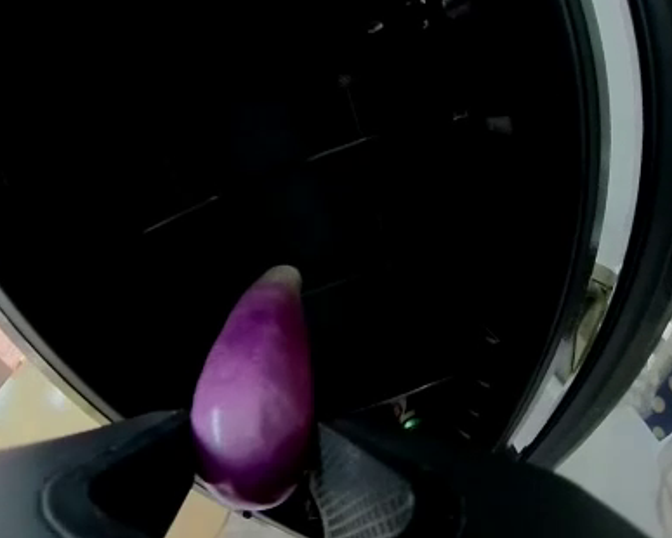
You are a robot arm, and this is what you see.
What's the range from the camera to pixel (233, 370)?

Around 85 millimeters.

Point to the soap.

I don't see the soap anywhere in the frame.

